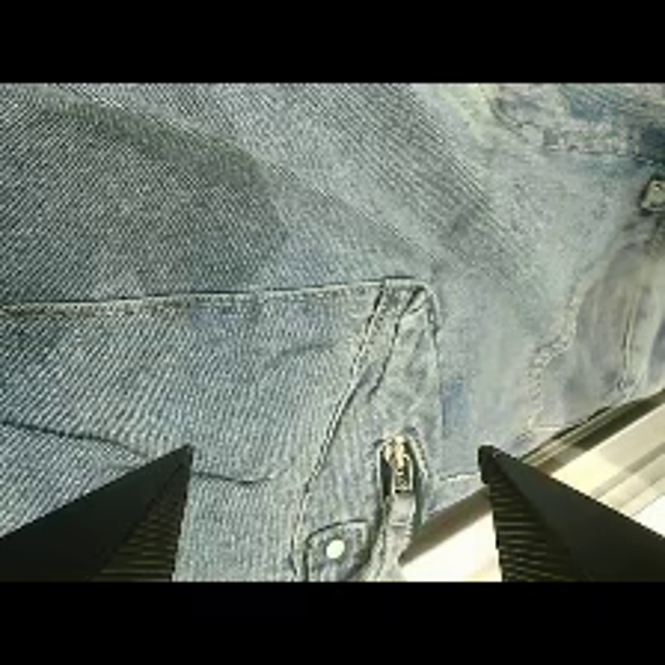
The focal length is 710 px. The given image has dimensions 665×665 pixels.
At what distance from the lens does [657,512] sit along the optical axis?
1.398 ft

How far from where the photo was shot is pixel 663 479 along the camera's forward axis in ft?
1.397

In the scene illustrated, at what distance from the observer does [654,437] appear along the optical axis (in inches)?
16.47
